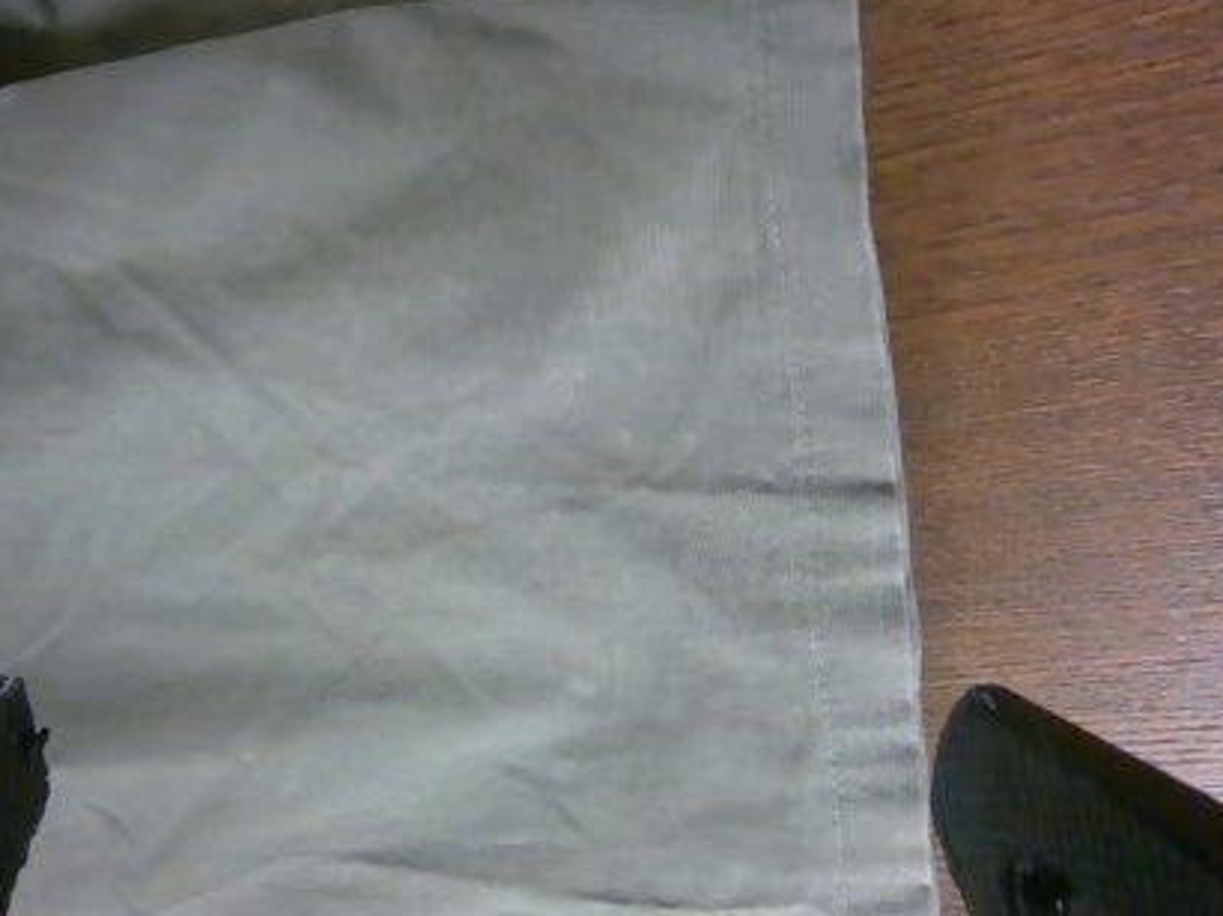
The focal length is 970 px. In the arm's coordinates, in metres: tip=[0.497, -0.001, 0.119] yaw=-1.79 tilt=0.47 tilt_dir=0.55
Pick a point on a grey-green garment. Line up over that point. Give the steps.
Grey-green garment: pixel (216, 329)
Going straight down, the gripper lands at: (683, 484)
Error right in the image ≈ -0.117 m
Error up in the image ≈ 0.031 m
Image right, in the arm's axes = (cos(yaw), sin(yaw)) = (cos(-1.79), sin(-1.79)) = (-0.217, -0.976)
Image up, in the arm's axes = (-sin(yaw), cos(yaw)) = (0.976, -0.217)
Move = error right × image right + error up × image up = -0.117 × (-0.217, -0.976) + 0.031 × (0.976, -0.217) = (0.056, 0.107) m
Target = tip + move = (0.497, -0.001) + (0.056, 0.107) = (0.553, 0.106) m
Distance to move = √(0.056² + 0.107²) = 0.121 m
Lined up before moving (within 0.02 m)? 0.121 ≥ 0.02, so no
